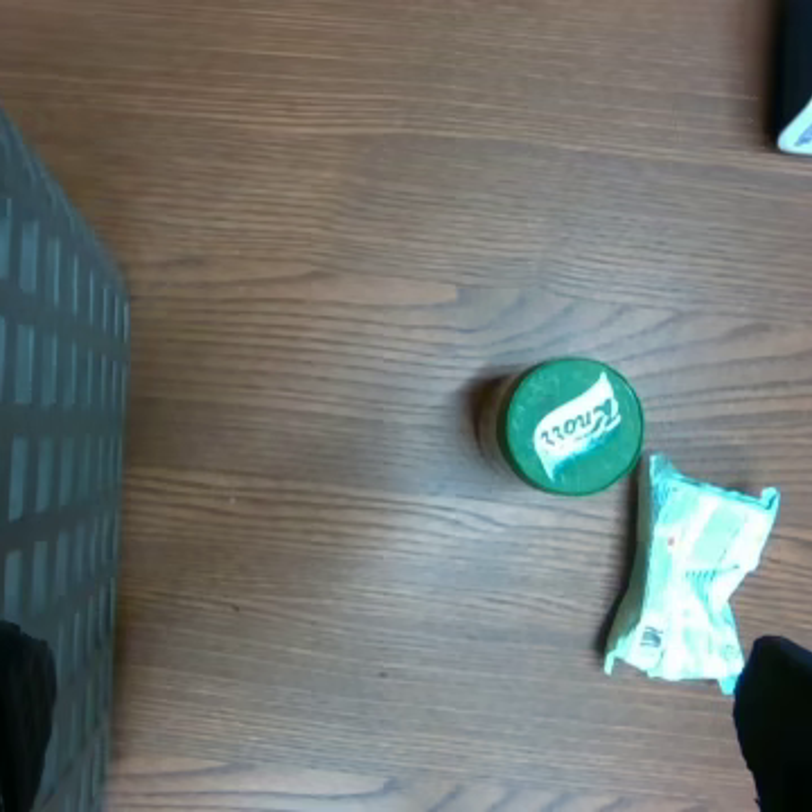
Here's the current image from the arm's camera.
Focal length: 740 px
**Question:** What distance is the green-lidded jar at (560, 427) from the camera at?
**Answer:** Roughly 33.5 centimetres from the viewpoint.

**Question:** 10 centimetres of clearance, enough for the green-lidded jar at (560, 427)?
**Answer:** Yes.

